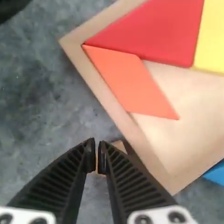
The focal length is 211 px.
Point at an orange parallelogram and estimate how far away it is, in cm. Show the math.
Pixel: (131, 81)
Endpoints: (113, 93), (148, 70)
Span in the image = √((148 - 113)² + (93 - 70)²) = 42 px
True span ≈ 2.6 cm
Depth = focal length · true span / span in the image = 211 · 2.6 / 42 = 13.1 cm
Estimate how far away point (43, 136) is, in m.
0.132
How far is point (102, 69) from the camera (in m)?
0.130
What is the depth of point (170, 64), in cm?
13.7
